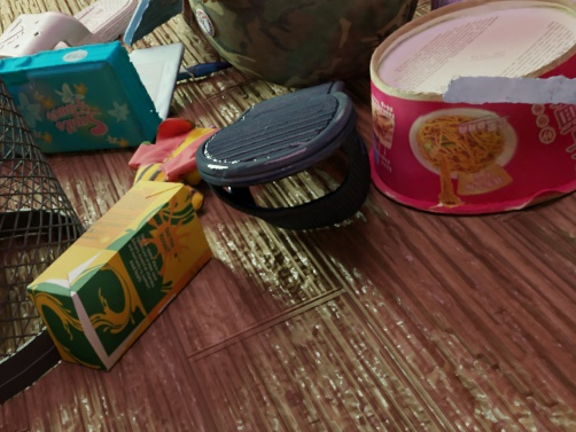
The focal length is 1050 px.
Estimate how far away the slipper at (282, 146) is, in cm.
69.7
